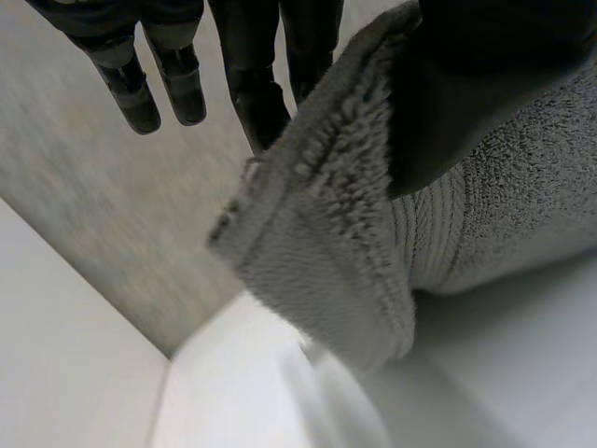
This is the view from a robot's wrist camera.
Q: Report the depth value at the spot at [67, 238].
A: Close to 62.2 cm.
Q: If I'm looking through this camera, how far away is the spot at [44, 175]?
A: Maybe 60.0 cm.
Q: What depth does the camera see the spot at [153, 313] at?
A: Its depth is about 67.1 cm.
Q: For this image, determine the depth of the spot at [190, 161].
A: Approximately 64.6 cm.
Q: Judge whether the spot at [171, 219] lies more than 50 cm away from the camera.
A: yes
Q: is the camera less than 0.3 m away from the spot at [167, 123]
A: no
